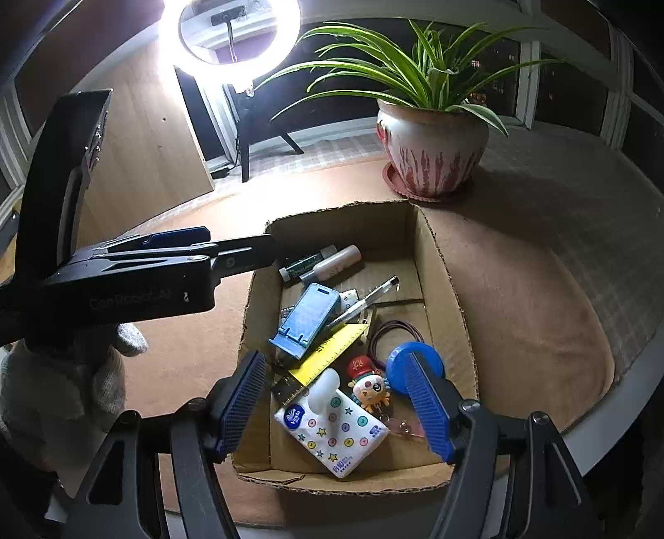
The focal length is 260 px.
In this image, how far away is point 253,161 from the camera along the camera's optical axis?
21.26 inches

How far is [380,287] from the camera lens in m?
0.251

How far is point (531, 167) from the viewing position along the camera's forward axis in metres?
0.387

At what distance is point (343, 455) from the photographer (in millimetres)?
157

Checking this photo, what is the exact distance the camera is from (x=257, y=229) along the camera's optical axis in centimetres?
36.9

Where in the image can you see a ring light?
(230, 37)

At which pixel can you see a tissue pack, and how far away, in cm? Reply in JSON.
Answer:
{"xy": [336, 430], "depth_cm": 16.7}

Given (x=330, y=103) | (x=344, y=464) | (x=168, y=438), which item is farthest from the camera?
(x=330, y=103)

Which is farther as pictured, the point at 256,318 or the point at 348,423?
the point at 256,318

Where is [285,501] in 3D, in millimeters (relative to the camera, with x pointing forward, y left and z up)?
(161, 41, -184)

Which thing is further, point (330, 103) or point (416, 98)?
point (330, 103)

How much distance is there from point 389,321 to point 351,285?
0.185 feet

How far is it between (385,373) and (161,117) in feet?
1.942

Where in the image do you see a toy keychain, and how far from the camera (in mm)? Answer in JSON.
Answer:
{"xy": [367, 386], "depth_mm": 194}

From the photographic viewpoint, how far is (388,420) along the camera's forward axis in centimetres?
19.1

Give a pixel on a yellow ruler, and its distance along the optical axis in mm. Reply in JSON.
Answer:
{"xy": [332, 352], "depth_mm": 209}

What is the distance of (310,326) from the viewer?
21.7 centimetres

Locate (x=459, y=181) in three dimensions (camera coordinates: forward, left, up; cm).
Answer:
(30.7, -17.6, 14.8)

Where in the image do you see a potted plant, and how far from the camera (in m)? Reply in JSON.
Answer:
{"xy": [431, 154], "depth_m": 0.265}

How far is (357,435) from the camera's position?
163mm

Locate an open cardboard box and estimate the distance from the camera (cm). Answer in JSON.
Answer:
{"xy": [345, 232], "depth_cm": 28.4}

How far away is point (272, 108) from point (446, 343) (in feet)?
1.974

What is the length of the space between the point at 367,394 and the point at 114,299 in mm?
182
